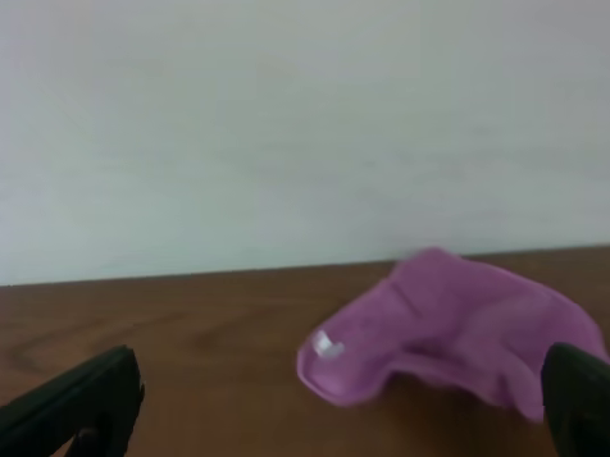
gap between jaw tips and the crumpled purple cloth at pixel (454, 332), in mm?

About 336 millimetres.

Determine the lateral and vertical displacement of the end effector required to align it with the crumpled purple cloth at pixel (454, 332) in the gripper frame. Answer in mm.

Right by 114 millimetres; down by 191 millimetres.

